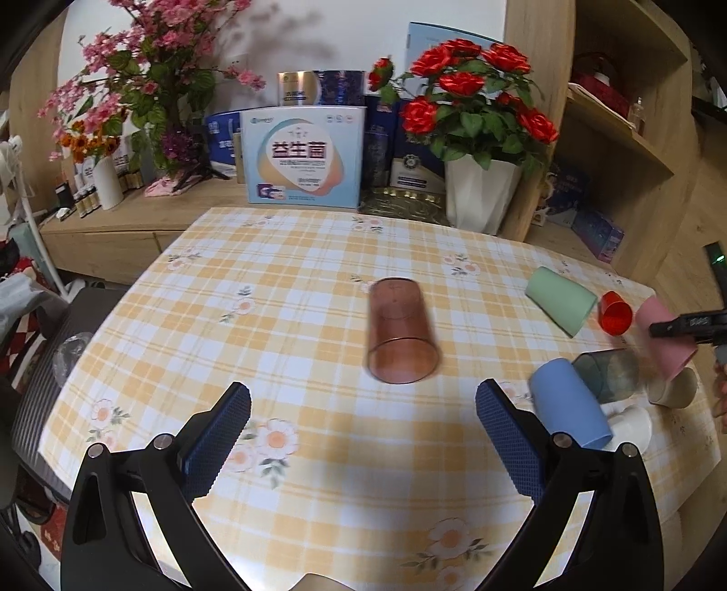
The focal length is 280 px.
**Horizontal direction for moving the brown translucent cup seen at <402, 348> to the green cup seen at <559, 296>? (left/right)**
Right.

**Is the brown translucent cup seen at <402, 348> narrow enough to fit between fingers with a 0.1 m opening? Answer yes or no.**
Yes.

